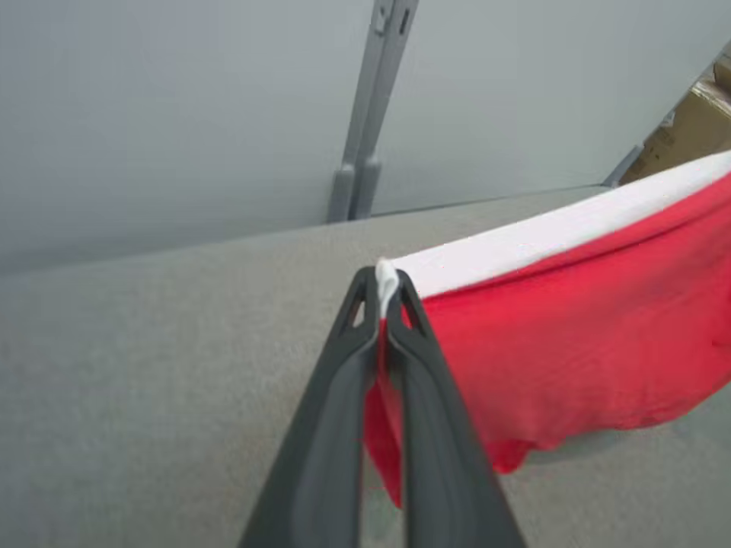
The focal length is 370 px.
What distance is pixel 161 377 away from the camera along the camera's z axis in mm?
245

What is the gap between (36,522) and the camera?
0.187 meters

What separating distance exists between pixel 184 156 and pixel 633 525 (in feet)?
1.974

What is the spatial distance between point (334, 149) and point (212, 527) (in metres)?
0.506

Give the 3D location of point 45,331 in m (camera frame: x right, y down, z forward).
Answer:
(-0.215, 0.039, 0.246)

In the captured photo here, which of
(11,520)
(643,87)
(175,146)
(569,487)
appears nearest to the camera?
(11,520)

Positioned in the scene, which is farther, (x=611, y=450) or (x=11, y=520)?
(x=611, y=450)

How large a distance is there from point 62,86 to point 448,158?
1.938 ft

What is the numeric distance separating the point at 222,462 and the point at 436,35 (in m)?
0.563

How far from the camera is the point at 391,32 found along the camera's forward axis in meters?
0.475

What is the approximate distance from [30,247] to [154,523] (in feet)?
1.613

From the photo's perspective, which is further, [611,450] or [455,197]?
[455,197]

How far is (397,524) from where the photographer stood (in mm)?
223

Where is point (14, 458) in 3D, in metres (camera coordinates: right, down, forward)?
(-0.195, 0.103, 0.201)

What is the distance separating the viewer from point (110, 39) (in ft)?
1.168

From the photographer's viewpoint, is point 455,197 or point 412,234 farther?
point 455,197

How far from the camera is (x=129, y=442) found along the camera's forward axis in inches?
8.61

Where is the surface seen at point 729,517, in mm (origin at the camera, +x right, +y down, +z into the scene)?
(297, 200, 284)

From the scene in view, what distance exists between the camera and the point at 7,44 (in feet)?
1.030

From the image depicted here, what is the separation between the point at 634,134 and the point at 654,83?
152 millimetres

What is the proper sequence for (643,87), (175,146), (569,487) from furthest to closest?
(643,87), (175,146), (569,487)

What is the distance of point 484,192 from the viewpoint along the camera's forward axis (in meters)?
0.846

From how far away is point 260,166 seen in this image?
0.550 metres
